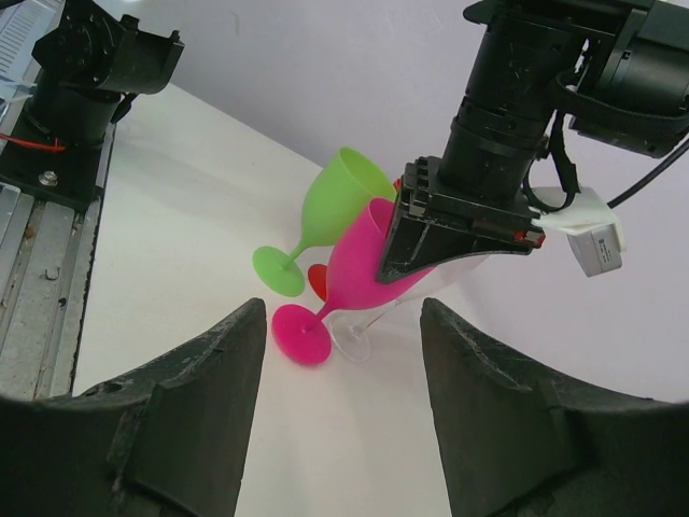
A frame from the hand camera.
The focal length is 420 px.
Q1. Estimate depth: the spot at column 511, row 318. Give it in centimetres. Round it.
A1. 84cm

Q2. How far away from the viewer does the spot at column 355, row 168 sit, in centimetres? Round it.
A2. 46cm

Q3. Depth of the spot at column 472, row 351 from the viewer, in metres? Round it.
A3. 0.10m

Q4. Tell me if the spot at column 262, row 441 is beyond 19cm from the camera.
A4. yes

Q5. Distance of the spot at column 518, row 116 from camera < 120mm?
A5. no

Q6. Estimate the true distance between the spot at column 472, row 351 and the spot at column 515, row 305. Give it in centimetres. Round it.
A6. 82cm

